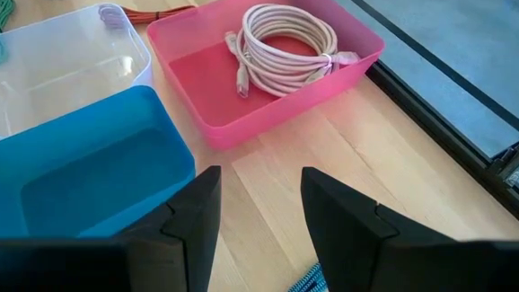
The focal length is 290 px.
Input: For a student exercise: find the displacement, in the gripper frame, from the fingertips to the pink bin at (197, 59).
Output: left 7.0 cm, then up 0.1 cm, then forward 34.2 cm
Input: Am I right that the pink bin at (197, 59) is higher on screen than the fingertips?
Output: yes
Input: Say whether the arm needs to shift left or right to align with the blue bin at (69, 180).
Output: left
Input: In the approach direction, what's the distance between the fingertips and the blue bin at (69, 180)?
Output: 18.9 cm
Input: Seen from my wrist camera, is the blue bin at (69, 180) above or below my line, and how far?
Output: down 11.3 cm
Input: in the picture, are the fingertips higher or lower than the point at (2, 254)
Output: higher
